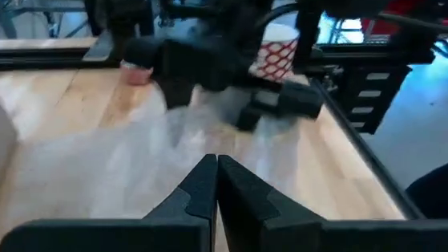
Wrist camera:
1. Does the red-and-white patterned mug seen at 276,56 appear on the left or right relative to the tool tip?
Right.
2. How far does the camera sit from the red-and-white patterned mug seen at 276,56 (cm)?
About 39.1 cm.
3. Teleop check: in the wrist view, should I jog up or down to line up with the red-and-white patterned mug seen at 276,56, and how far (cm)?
Up by 1.7 cm.
